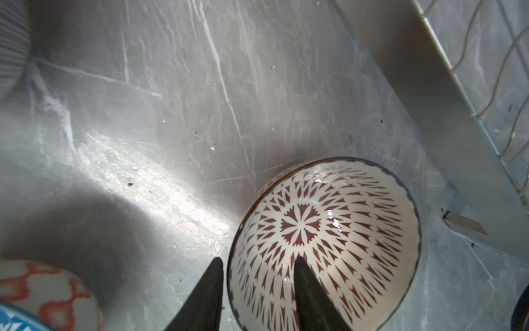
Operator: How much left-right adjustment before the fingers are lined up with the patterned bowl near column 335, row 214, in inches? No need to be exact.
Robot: Should be 2 in right.
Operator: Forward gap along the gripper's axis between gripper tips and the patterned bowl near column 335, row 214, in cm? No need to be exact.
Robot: 5 cm forward.
